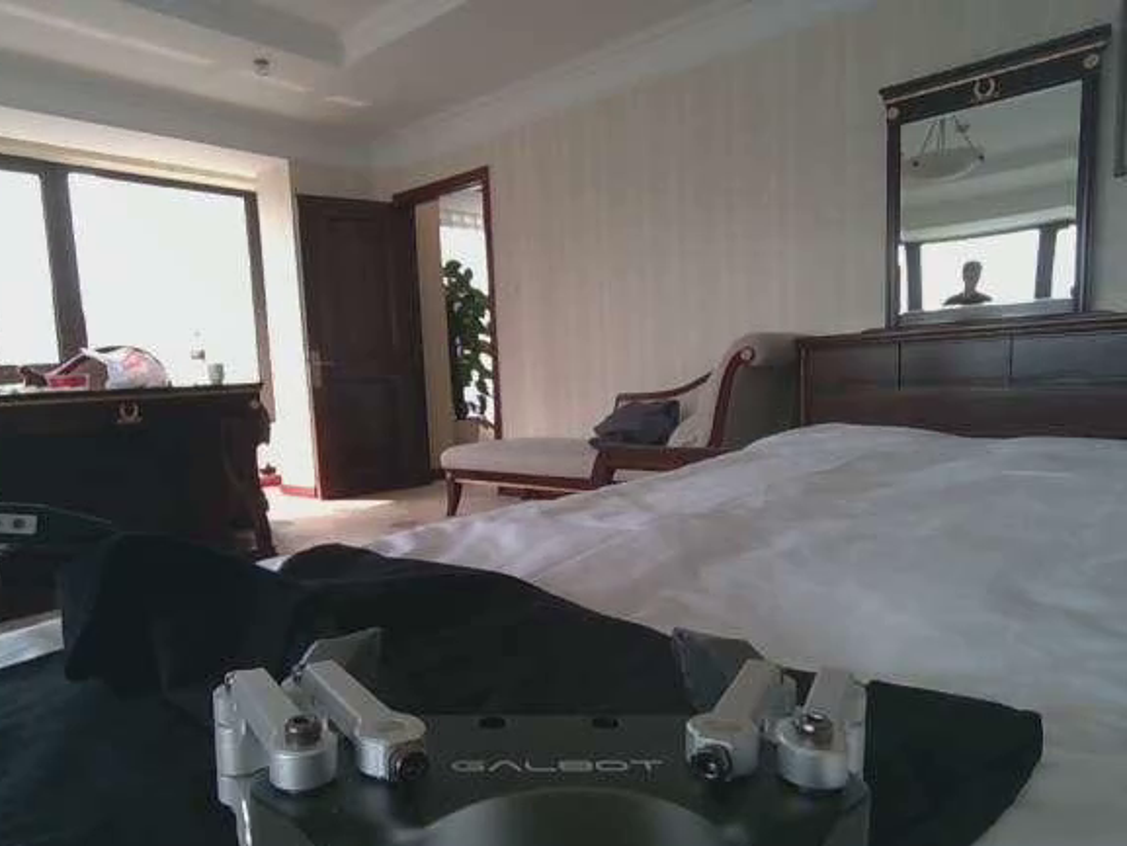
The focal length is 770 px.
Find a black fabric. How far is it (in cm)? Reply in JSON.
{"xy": [639, 424], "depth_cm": 364.5}
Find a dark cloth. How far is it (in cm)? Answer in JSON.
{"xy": [86, 825], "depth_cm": 31.8}
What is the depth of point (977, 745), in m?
0.332
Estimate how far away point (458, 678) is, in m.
0.435
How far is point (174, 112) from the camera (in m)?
4.442
